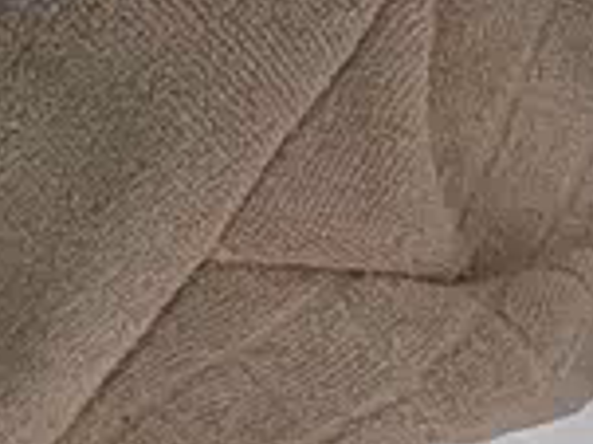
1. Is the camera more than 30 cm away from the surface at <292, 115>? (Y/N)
N
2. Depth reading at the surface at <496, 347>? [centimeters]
Its depth is about 22.8 cm.
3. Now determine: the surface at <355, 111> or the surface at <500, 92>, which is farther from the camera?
The surface at <500, 92>, by depth.
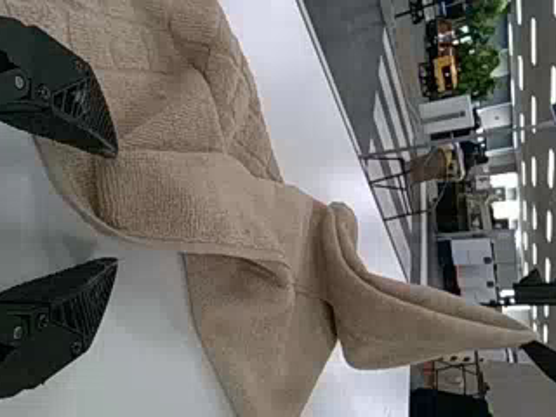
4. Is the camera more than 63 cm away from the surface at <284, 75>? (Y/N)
N
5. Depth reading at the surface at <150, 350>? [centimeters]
Its depth is about 22.6 cm.
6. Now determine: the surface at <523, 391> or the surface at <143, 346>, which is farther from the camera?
The surface at <523, 391>, by depth.
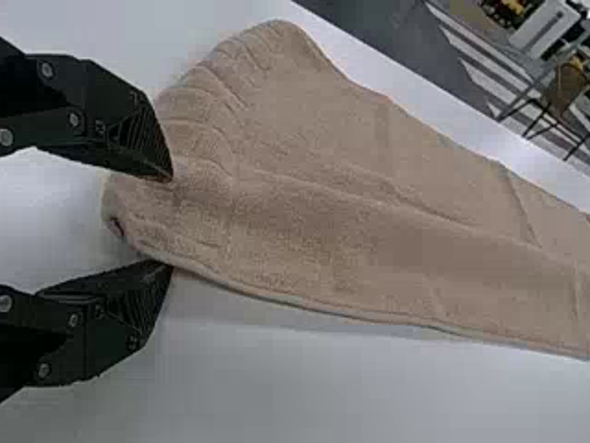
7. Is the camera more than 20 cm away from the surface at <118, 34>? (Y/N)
Y
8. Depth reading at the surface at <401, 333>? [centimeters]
Its depth is about 28.5 cm.
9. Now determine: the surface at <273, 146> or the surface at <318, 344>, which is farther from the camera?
The surface at <273, 146>, by depth.
